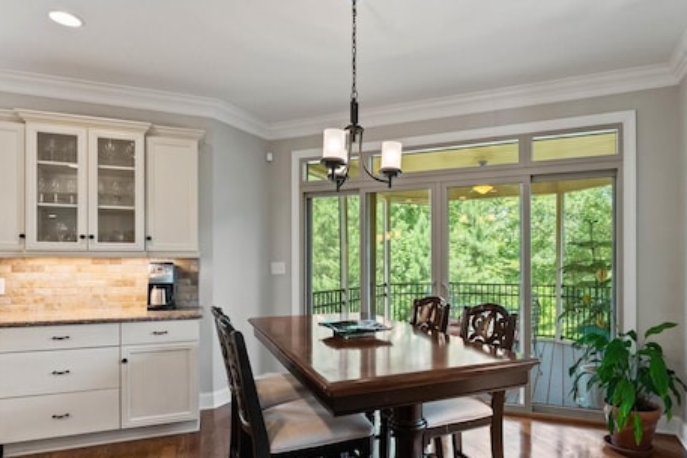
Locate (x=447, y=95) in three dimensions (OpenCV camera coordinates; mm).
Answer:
(908, -1145, 3901)

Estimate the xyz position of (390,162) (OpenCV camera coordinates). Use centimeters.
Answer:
(25, -34, 237)

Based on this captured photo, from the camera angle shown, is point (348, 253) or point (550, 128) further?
point (348, 253)

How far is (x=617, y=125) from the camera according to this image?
334 centimetres

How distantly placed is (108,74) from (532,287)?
372 centimetres

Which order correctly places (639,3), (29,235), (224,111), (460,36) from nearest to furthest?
(639,3), (460,36), (29,235), (224,111)

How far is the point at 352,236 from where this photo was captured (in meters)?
4.50

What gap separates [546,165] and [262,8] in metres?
2.38

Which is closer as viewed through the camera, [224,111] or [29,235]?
[29,235]

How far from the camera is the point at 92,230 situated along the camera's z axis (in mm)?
3647

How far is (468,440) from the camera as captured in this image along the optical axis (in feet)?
10.0

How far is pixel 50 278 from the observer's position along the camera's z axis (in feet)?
12.3

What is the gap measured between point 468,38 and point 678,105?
1.67 meters

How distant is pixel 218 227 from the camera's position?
13.9 ft

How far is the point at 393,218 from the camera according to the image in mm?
4276

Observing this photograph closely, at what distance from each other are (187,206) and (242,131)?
105cm

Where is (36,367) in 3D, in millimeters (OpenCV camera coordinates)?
(-2036, 937, 3165)

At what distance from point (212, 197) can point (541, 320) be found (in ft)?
10.1

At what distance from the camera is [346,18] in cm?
274

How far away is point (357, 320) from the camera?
2669 mm

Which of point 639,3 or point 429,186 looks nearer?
point 639,3

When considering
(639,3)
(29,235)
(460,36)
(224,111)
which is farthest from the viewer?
(224,111)

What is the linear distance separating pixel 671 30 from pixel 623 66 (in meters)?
0.53
